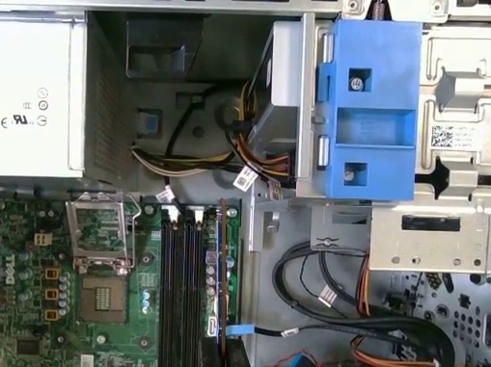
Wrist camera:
Determine whether the blue drive bracket at (369, 83) or the motherboard is closer to the camera. Answer in JSON. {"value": "blue drive bracket"}
Width of the blue drive bracket at (369, 83) please. Answer in mm. Answer in JSON. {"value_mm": 42}
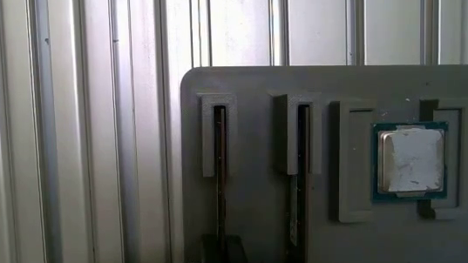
Width of the square silver processor chip please. Answer in mm. Answer in JSON. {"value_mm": 32}
